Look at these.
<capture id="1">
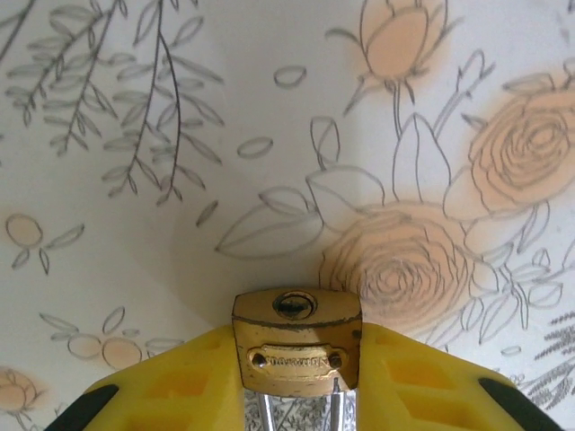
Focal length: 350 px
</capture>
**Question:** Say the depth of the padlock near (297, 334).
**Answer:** 76 millimetres

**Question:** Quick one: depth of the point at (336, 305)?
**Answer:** 81 millimetres

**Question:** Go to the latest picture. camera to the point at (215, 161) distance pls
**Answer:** 74 millimetres

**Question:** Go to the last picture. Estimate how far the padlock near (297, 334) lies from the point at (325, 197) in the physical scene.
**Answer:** 31 millimetres

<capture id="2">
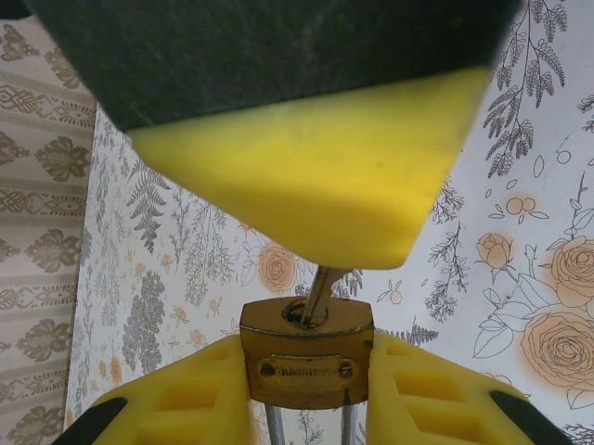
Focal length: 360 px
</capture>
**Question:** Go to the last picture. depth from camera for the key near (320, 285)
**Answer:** 77 millimetres

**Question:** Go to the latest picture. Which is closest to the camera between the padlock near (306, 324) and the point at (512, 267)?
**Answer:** The padlock near (306, 324)

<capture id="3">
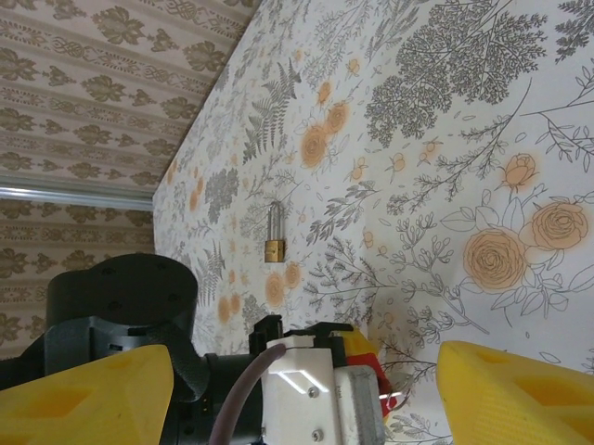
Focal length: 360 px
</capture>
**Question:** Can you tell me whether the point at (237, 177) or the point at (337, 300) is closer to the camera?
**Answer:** The point at (337, 300)

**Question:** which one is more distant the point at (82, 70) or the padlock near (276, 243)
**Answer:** The point at (82, 70)

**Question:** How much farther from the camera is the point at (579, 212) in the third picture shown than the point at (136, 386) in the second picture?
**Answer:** 123 millimetres

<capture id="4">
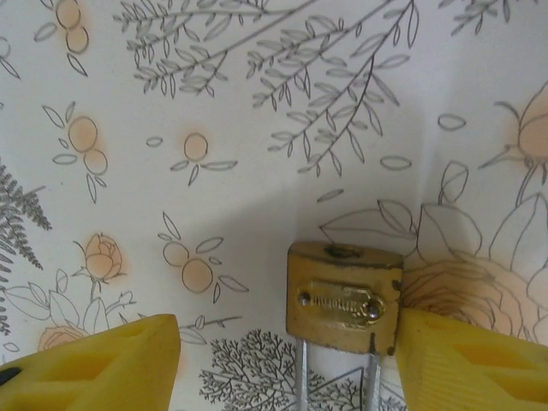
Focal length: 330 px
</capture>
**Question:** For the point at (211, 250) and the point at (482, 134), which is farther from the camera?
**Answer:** The point at (211, 250)

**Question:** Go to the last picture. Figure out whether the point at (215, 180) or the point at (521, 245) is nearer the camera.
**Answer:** The point at (521, 245)

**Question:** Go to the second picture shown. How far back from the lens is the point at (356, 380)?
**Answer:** 80 millimetres

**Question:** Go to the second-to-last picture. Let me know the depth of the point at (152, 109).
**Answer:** 723 millimetres

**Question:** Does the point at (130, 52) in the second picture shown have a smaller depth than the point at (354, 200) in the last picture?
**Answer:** Yes

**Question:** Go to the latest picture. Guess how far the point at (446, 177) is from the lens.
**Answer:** 83 millimetres

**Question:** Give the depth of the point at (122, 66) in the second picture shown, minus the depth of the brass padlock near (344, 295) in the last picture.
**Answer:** -47 millimetres

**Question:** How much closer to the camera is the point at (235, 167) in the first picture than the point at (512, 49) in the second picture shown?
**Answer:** 123 millimetres

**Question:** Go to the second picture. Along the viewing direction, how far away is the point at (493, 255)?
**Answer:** 198 millimetres

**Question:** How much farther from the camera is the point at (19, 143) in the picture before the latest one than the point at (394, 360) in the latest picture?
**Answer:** 639 millimetres

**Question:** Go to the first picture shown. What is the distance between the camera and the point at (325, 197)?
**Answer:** 78 millimetres

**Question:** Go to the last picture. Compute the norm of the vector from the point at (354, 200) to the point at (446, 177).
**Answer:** 23 millimetres

